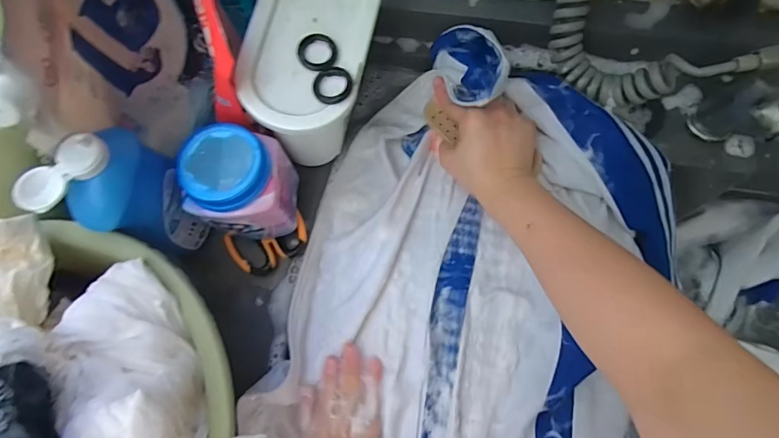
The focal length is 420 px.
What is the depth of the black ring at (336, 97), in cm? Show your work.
Edge pixels: (312, 85), (353, 85)
Actual span: about 3.4 cm
Span in pixels = 353 - 312 = 41 px
Distance = focal length * actual span / span in pixels = 420 * 3.4 / 41 = 34.8 cm
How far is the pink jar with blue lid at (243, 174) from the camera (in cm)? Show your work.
Edge pixels: (177, 181), (298, 181)
Actual span: about 12.1 cm
Span in pixels = 298 - 177 = 121 px
Distance = focal length * actual span / span in pixels = 420 * 12.1 / 121 = 42.0 cm
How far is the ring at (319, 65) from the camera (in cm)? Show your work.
Edge pixels: (297, 52), (337, 52)
Actual span: about 3.5 cm
Span in pixels = 337 - 297 = 40 px
Distance = focal length * actual span / span in pixels = 420 * 3.5 / 40 = 36.8 cm
